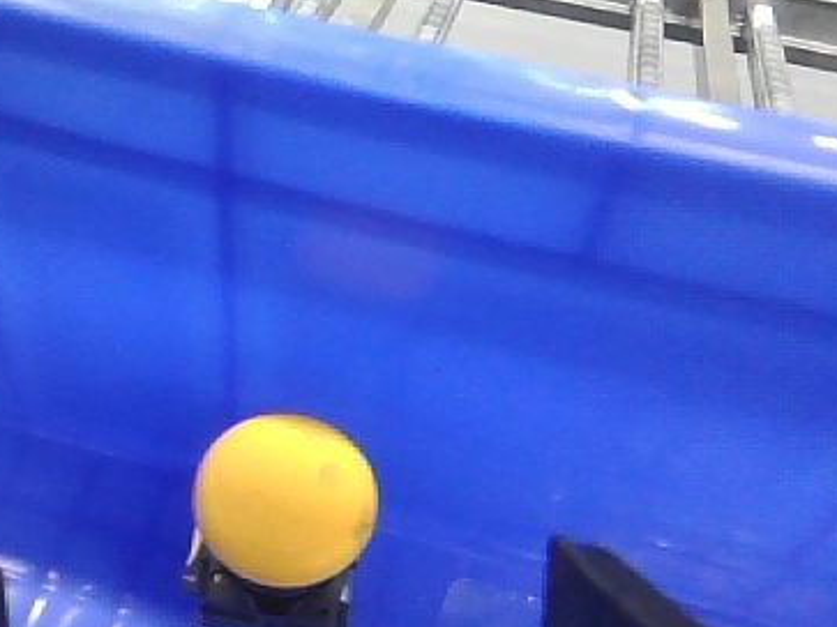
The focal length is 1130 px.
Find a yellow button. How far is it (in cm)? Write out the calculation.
Location: (284, 485)
Edges: (194, 501), (376, 501)
Span in pixels = 376 - 194 = 182 px
True span ≈ 3.8 cm
Distance from the camera = focal length × true span / span in pixels = 1130 × 3.8 / 182 = 23.6 cm
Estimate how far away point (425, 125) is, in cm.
19.4
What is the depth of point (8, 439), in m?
0.328
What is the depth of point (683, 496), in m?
0.256
